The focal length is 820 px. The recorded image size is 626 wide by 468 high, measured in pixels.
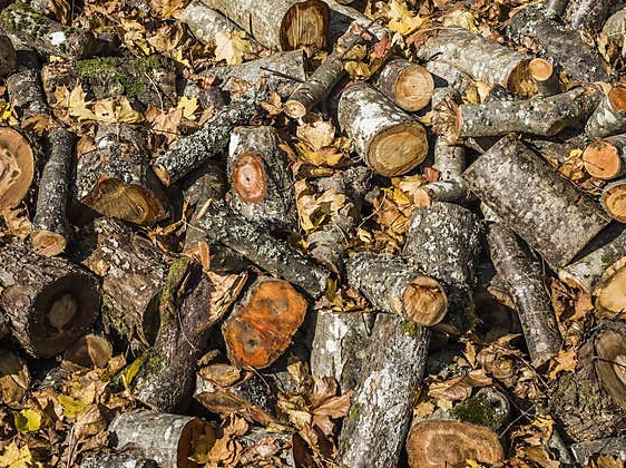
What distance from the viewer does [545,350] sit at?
5190 millimetres

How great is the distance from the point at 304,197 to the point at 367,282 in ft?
2.53

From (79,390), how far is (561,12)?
5087mm

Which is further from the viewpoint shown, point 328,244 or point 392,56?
point 392,56

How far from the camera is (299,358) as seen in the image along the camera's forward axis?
5.32m

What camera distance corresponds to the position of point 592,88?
5.88 meters

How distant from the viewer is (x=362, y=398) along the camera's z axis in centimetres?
489

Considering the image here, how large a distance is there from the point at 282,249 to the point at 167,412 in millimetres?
1212

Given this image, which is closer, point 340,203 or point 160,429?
point 160,429

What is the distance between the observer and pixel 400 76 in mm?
6109

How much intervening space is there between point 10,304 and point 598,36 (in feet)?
17.0

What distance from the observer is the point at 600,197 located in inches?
220

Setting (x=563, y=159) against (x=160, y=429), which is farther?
(x=563, y=159)

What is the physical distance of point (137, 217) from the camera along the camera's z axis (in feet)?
17.9

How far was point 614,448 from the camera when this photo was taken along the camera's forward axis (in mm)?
4984

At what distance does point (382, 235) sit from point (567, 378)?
1.44 m

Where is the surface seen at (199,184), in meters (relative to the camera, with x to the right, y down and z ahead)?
(-0.79, -0.34, 5.66)

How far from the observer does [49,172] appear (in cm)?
538

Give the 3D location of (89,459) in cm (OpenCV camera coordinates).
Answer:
(-127, 128, 468)

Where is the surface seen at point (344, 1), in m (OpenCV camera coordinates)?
(0.29, -2.10, 7.37)

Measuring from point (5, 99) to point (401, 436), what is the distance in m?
3.86
